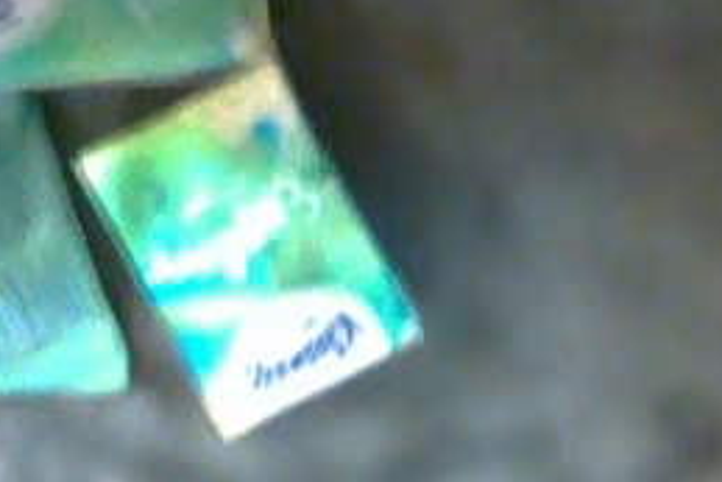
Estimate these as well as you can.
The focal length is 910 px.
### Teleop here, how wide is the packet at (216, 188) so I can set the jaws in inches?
2.0 inches.

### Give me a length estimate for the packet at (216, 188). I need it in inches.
2.9 inches.

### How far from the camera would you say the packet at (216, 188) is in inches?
8.1 inches.

